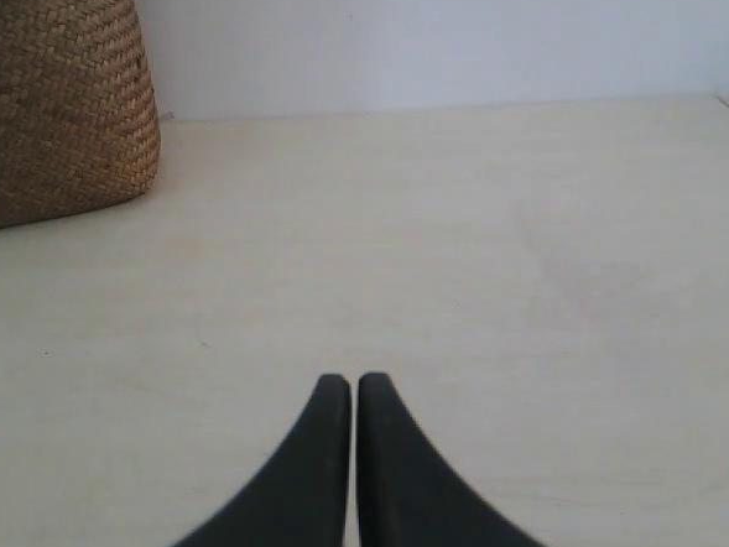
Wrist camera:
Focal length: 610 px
Compute the depth of point (572,97) in camera coordinates. (Unit: cm)
=> Close to 64.1 cm.
How do point (600,50) and point (293,274) compare, which is closer to the camera?
=> Point (293,274) is closer.
What's the distance from my viewpoint to point (509,90)? (Unit: cm)
=> Depth: 63.6 cm.
farther from camera: point (416,432) or point (232,324)?
=> Point (232,324) is deeper.
Tell me the distance from the viewpoint to point (412,490). (Unit: cm)
=> That's 7.7 cm.
I'd like to know the distance between point (412,490) and point (232,324). (Unit: cm)
=> About 33.3 cm, straight-line.
